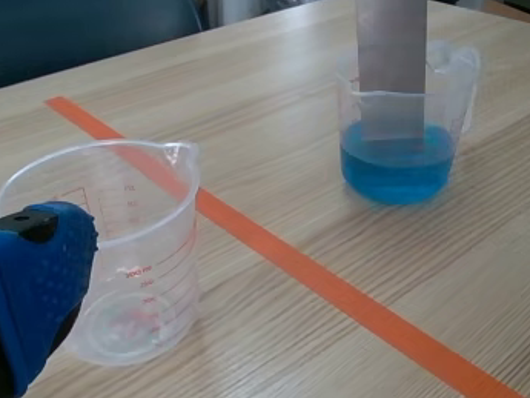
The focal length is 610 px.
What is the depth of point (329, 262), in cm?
36.6
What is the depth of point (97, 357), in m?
0.296
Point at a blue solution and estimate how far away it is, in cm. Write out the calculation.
Location: (392, 171)
Edges: (341, 162), (450, 165)
Size in the image = sqrt((450 - 341)^2 + (165 - 162)^2) = 109 px
True size: about 7.3 cm
Depth = focal length * true size / size in the image = 610 * 7.3 / 109 = 40.9 cm
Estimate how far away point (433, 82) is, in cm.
40.4
